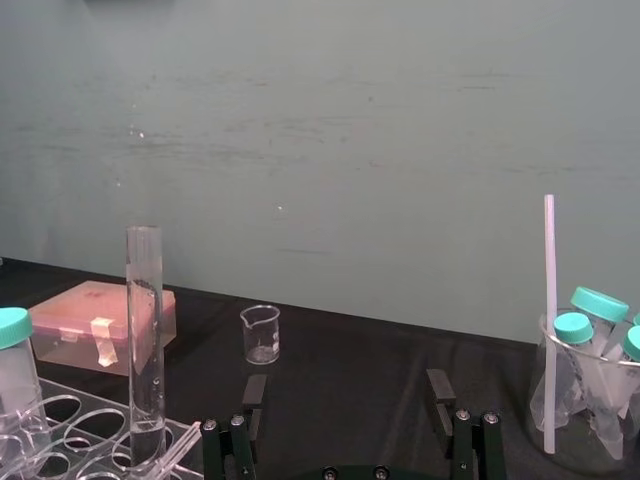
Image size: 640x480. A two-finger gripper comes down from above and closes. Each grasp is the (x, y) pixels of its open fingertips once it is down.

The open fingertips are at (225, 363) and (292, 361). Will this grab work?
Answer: No

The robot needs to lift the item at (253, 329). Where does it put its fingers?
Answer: [[229, 347], [292, 345]]

